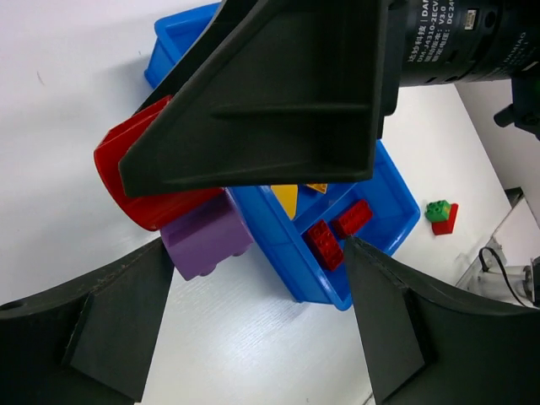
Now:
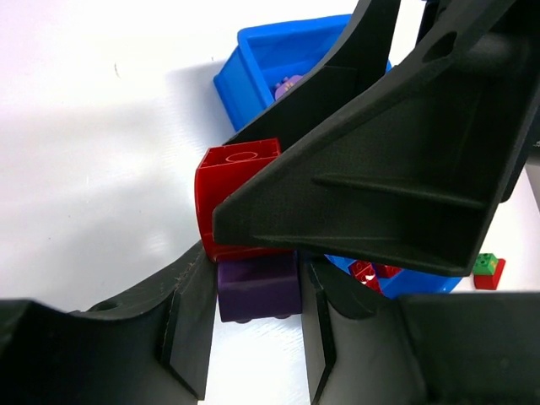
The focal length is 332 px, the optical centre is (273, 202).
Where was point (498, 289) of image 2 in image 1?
[453, 232]
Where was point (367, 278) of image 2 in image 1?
[326, 242]
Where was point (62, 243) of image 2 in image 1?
[12, 255]
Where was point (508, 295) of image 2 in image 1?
on the gripper
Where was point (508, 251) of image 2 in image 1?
[460, 197]
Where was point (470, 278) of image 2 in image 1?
[428, 227]
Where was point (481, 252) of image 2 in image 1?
[435, 202]
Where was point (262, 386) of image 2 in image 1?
[239, 358]
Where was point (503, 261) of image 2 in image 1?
[456, 205]
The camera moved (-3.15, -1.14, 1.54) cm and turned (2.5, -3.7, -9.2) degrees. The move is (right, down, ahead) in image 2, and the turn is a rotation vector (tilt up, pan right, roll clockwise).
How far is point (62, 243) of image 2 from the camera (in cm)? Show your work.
Same point in image 1: (12, 255)
Lens distortion: small
With the camera's turn undone = (12, 255) rotated by (-2.5, 3.7, 9.2) degrees = (38, 228)
Parallax in x = 38 - 62 = -24 px
Pixels from centre = 38 - 273 = -235 px
Depth = (focal length × move right - pixels from centre × move ahead) / parallax = (332 × (-3.15) - (-235) × 1.54) / (-24) = (-1045.8 - (-361.9)) / (-24) = -683.9 / (-24) = 28.5 cm
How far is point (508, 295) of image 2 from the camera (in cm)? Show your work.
Same point in image 1: it moves with the camera, so can't triangulate
Depth by eye ≈ 3.4 cm
